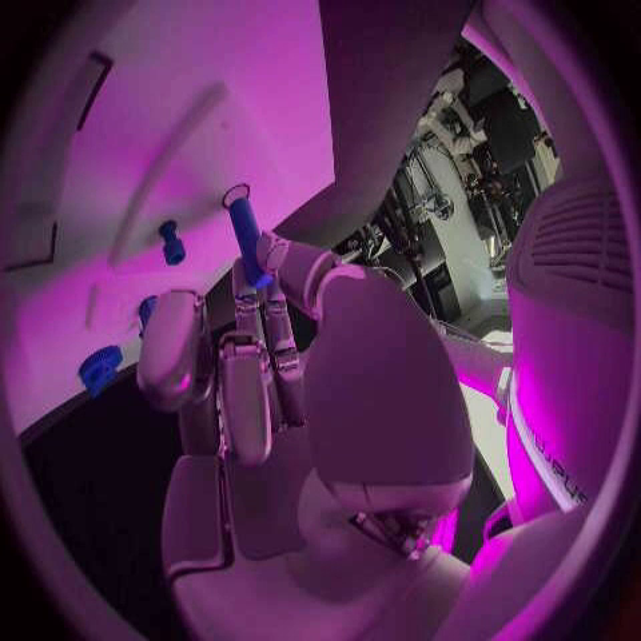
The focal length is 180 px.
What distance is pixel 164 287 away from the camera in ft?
0.453

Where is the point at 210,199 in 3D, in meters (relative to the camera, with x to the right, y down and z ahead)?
(-0.068, -0.062, 0.095)

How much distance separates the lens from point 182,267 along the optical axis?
5.36 inches

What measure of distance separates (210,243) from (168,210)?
64 mm

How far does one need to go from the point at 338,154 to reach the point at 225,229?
12.1 cm

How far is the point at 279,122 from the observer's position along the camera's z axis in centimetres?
8.1

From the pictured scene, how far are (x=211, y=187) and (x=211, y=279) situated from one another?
14.7 cm

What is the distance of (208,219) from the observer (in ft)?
0.362

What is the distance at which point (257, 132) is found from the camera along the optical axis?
0.257ft

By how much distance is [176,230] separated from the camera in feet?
0.308

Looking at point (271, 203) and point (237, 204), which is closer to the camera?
point (237, 204)

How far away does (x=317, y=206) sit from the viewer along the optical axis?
9.25 inches

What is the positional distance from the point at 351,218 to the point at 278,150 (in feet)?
1.146

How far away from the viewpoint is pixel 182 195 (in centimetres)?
7.5

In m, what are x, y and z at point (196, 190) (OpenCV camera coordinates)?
(-0.069, -0.060, 0.081)

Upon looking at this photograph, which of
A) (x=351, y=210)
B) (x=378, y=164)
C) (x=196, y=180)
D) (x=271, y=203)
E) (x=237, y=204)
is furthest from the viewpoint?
(x=351, y=210)

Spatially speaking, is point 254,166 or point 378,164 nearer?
point 254,166

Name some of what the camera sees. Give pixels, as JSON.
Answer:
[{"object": "blue peg", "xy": [246, 231]}]
